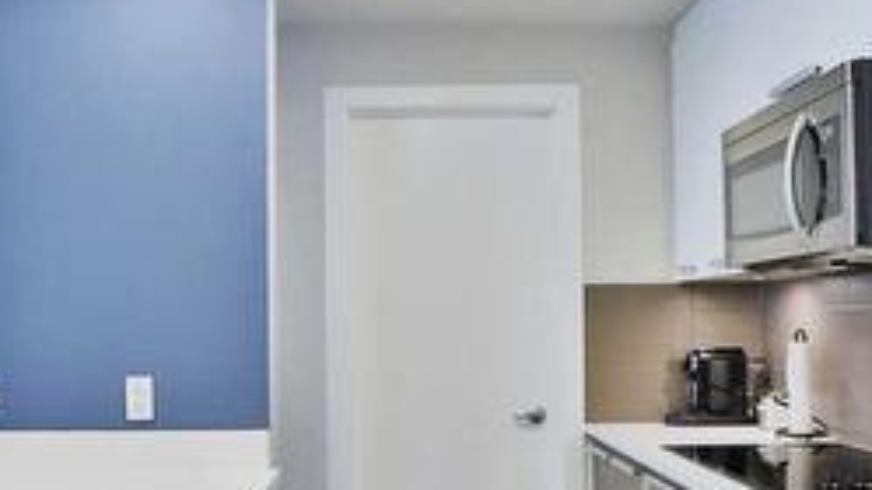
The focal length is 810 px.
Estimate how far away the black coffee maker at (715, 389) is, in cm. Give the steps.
Edges: (666, 416), (753, 416)
Actual size ≈ 31.5 cm
Size in the image = 753 − 666 = 87 px
Depth = focal length × actual size ÷ size in the image = 810 × 31.5 ÷ 87 = 293.3 cm
